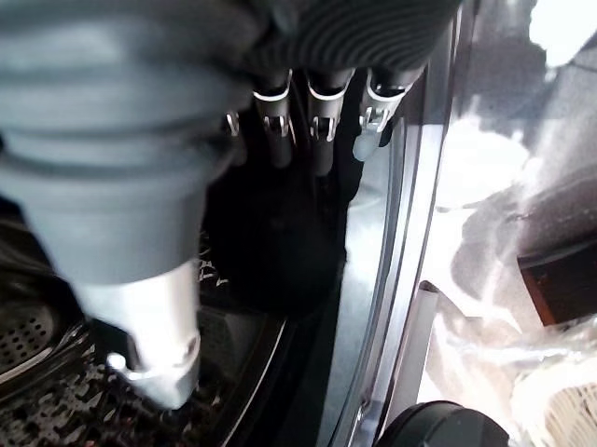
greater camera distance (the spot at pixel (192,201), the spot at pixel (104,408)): The spot at pixel (104,408).
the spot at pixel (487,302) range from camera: 54.6cm.
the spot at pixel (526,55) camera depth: 36.4cm.
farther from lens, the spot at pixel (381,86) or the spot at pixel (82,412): The spot at pixel (82,412).
